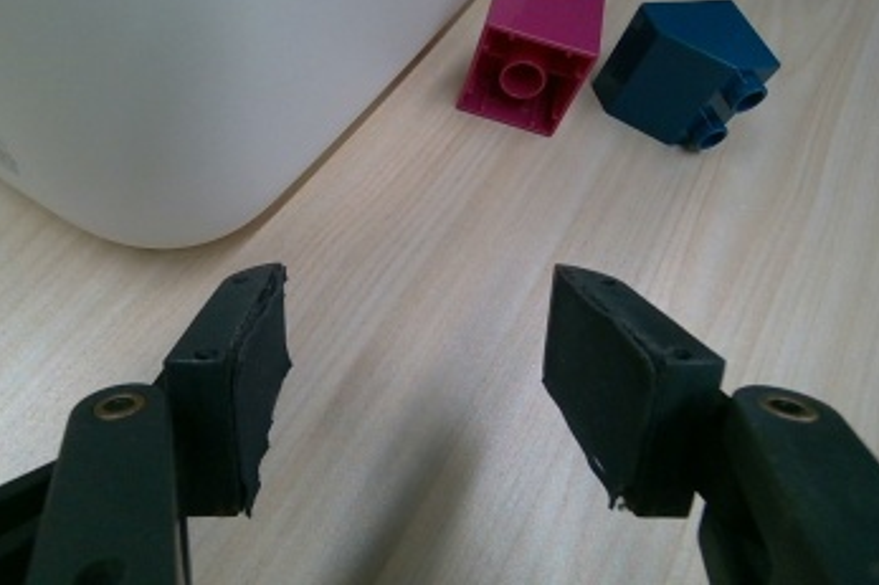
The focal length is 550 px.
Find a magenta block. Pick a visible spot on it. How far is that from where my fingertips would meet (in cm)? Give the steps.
Where the fingertips would meet: pixel (418, 317), depth: about 11.4 cm
Magenta block: pixel (538, 49), depth: about 15.3 cm
Ahead = object depth - fingertip depth = 15.3 - 11.4 = 3.9 cm
Right of the fingertips: about 3.7 cm
Down from the fingertips: about -7.2 cm
Total distance = sqrt(ahead^2 + right^2 + down^2) = sqrt(3.9^2 + 3.7^2 + (-7.2)^2) = 9.0 cm
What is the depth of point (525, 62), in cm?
15.2
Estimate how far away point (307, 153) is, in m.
0.136
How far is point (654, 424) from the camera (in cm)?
5.8
